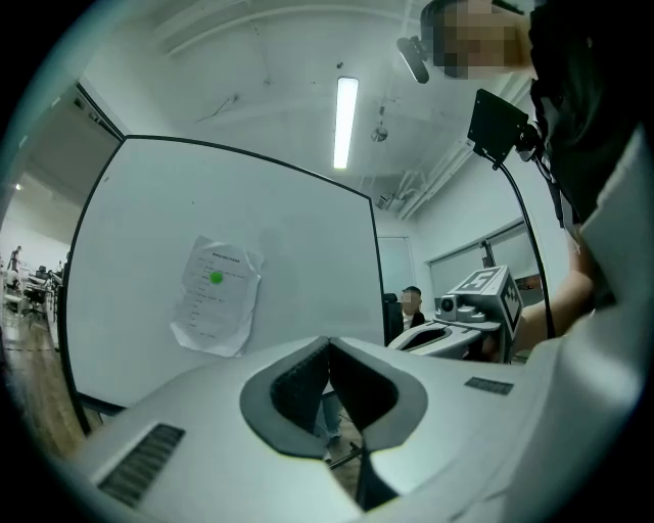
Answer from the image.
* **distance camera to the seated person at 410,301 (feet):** 4.9
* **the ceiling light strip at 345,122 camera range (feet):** 4.3
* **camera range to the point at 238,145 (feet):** 7.0
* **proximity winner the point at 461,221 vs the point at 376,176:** point at 461,221
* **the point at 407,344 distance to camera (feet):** 0.5
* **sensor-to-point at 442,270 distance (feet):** 8.7
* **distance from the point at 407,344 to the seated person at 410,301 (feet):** 5.2
